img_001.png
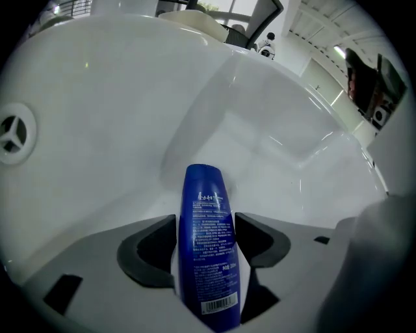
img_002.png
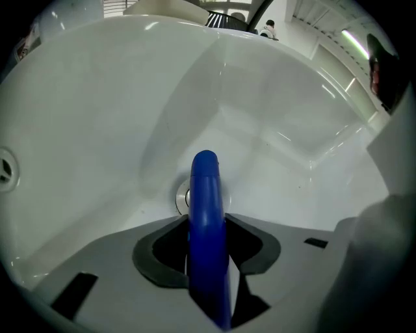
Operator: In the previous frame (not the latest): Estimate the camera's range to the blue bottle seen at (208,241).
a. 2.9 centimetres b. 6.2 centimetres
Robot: b
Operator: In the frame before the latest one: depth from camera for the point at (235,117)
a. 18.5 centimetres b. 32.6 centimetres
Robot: a
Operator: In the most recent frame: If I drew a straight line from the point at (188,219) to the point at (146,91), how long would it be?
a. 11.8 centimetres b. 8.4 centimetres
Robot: a
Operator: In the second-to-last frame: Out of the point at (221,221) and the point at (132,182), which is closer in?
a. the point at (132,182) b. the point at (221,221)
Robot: b
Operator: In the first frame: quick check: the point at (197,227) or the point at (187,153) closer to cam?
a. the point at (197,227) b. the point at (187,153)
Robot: a
